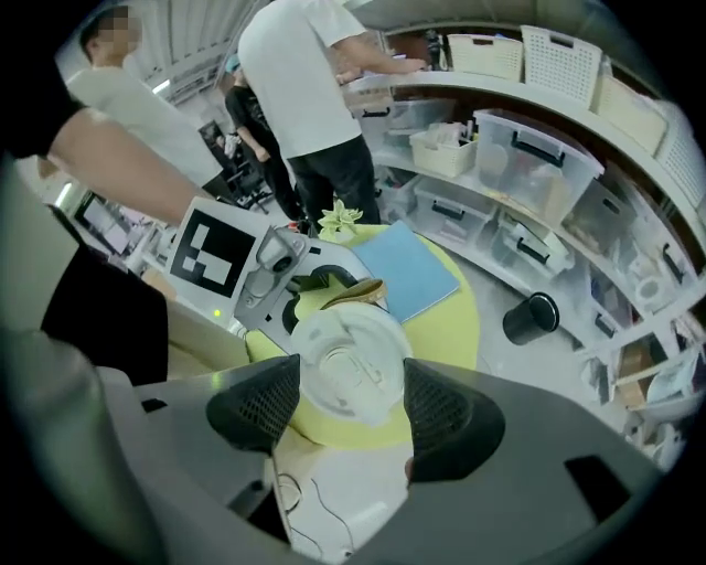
Input: The point at (351, 134) or the lid near (351, 370), which one's closer?
Options: the point at (351, 134) | the lid near (351, 370)
Output: the lid near (351, 370)
Input: Check whether the distance from the camera to the point at (435, 162) is below 0.25 meters.
Options: Yes | No
Output: No
Input: What's the depth of the point at (252, 246) in this frame?
Options: 0.111 meters | 0.074 meters
Output: 0.111 meters
Input: I'm wondering how far the lid near (351, 370) is from the point at (252, 246).
Options: 0.055 meters | 0.113 meters
Output: 0.113 meters
Input: Is the camera closer to the point at (468, 274) than to the point at (393, 366)?
Options: No | Yes
Output: No
Input: How do the point at (403, 226) and the point at (398, 425) compare, which is closer to the camera?
Options: the point at (403, 226) | the point at (398, 425)
Output: the point at (398, 425)
